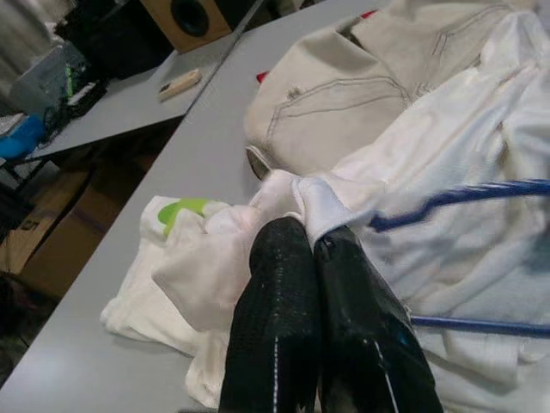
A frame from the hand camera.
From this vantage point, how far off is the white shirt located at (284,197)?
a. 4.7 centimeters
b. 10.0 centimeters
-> b.
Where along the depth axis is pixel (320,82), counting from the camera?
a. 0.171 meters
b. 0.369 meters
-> b.
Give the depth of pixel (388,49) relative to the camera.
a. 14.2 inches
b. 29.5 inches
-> a.
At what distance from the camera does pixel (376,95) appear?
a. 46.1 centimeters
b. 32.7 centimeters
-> b.
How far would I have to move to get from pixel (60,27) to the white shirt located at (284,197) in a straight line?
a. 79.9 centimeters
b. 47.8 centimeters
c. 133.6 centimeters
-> c.
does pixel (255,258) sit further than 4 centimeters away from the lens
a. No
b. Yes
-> b.
